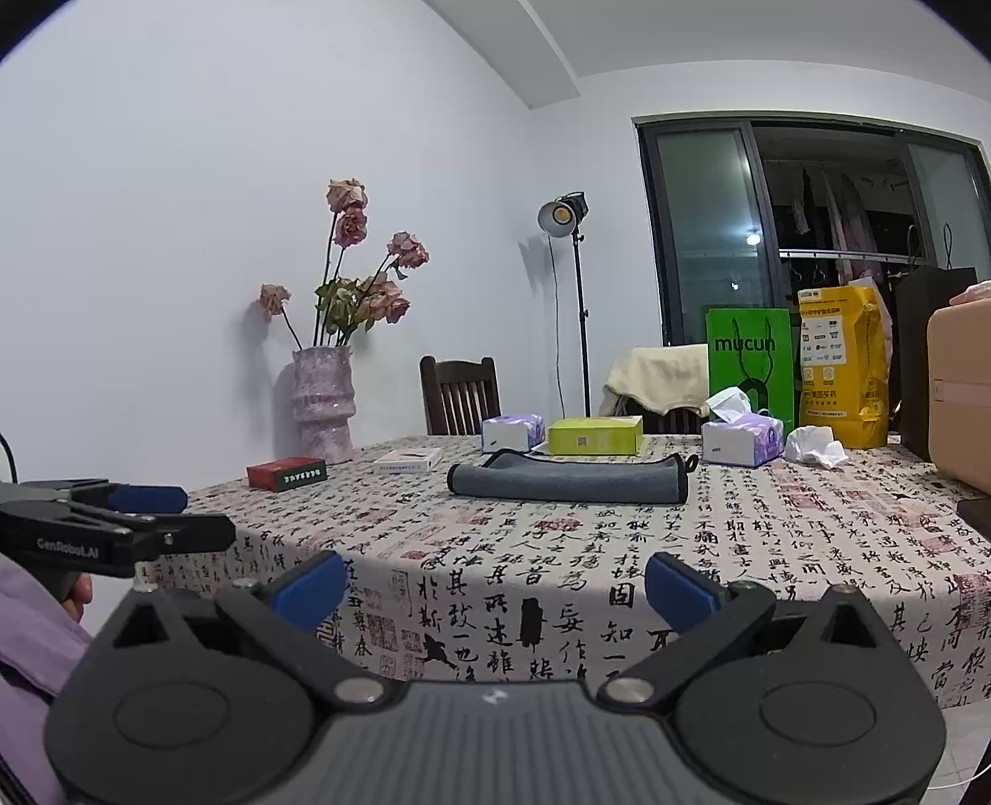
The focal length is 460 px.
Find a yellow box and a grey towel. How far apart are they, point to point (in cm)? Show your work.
Yellow box: at (580, 434), depth: about 83.6 cm
Grey towel: at (514, 476), depth: about 56.0 cm
Gap in the image plane: about 14.2 cm
Depth gap = 83.6 - 56.0 = 27.6 cm
Distance = sqrt(gap in the image plane^2 + depth gap^2) = sqrt(14.2^2 + 27.6^2) = 31.0 cm
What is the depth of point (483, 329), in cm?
176.1
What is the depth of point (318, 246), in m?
0.98
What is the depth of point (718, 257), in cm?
211.8
